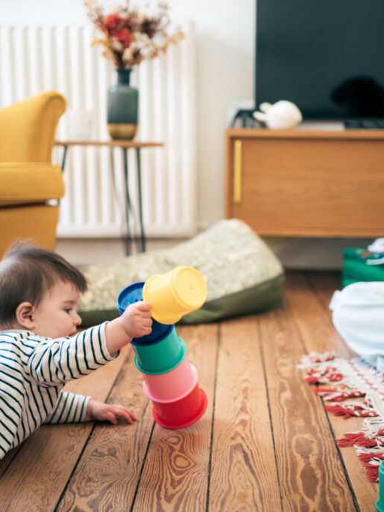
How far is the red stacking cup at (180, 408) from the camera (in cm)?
111.6
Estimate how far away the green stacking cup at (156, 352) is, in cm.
102.6
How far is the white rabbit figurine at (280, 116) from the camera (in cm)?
241.2
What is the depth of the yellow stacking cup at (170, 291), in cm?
89.8
